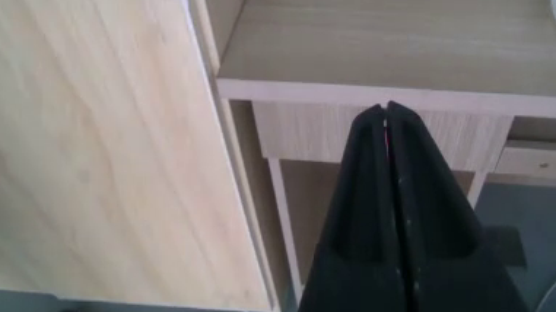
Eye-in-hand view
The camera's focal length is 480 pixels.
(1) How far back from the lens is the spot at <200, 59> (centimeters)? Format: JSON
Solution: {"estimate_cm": 45.1}
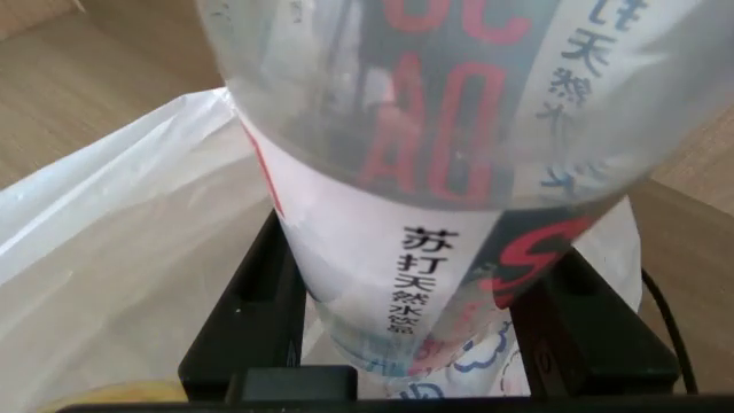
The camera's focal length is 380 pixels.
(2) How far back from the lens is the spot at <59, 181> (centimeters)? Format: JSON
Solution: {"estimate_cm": 18.2}
